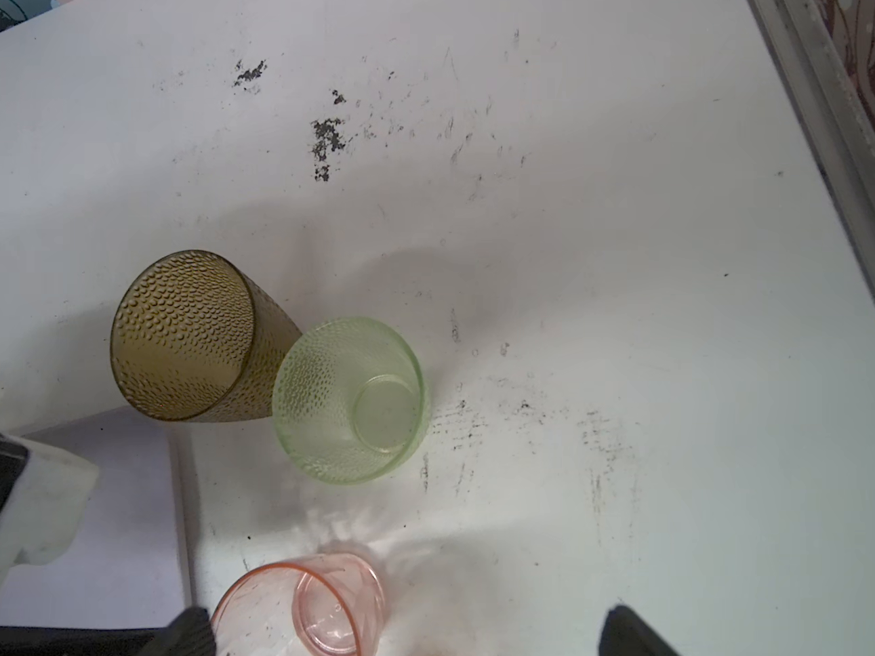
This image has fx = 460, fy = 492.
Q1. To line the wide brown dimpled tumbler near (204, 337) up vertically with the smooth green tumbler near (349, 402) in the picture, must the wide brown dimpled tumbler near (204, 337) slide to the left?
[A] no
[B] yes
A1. A

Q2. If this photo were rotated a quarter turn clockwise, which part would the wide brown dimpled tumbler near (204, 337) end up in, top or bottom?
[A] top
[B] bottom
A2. A

